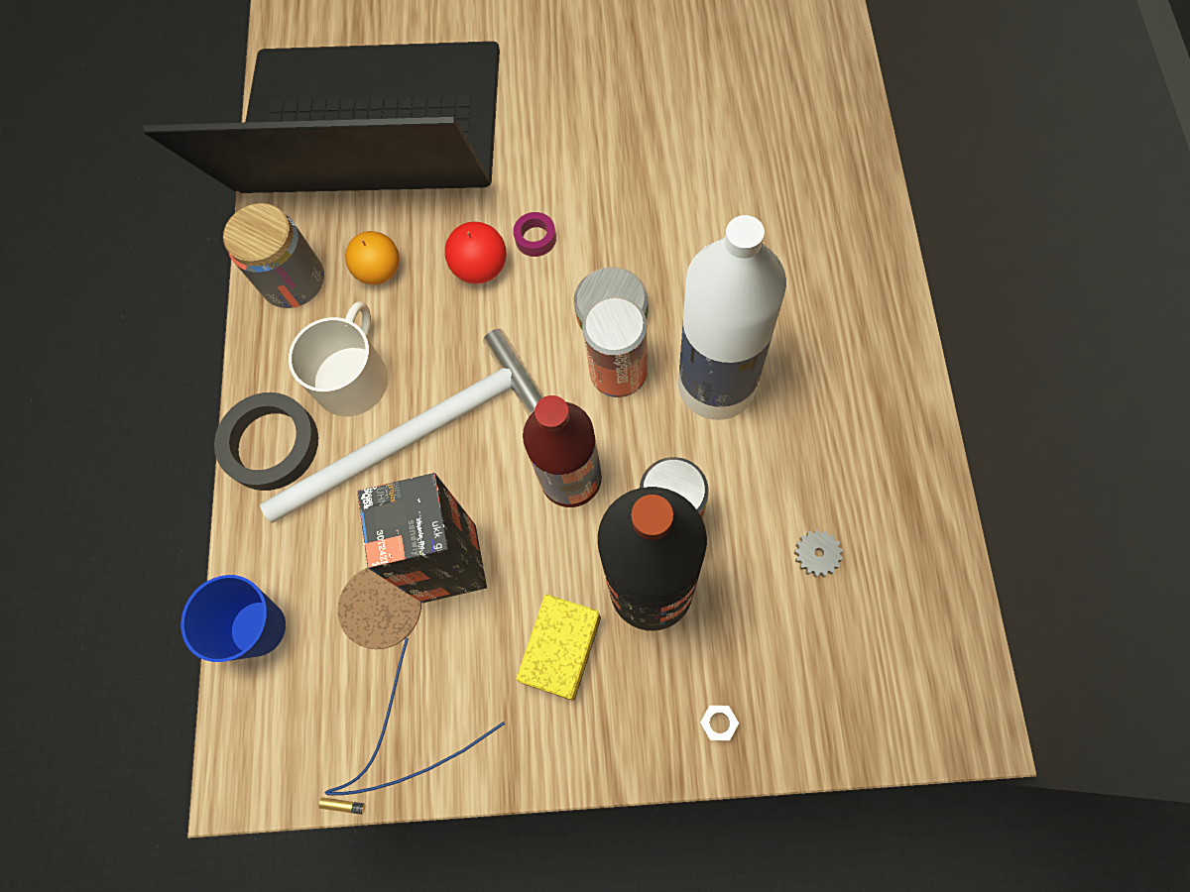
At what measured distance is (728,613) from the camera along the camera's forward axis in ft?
2.992

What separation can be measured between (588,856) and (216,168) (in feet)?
3.867

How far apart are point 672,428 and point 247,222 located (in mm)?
524

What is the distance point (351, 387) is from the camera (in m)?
0.948

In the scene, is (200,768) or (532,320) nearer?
(200,768)

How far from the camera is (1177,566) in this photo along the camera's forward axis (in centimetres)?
59.8

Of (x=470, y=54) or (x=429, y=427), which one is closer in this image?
(x=429, y=427)

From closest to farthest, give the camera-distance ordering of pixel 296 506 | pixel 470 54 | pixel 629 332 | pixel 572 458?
pixel 572 458 < pixel 629 332 < pixel 296 506 < pixel 470 54

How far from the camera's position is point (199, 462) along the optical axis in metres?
1.732

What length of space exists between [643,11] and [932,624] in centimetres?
86.2

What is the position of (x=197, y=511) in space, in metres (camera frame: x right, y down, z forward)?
(-0.768, 0.128, 1.699)

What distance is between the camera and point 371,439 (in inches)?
39.33

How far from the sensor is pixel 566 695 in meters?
0.857

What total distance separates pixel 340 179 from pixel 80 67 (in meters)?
1.473

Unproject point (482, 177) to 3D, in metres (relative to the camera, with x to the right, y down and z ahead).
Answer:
(-0.136, -0.325, 1.063)

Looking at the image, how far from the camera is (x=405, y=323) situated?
1.045m

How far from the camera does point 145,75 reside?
2.059 metres
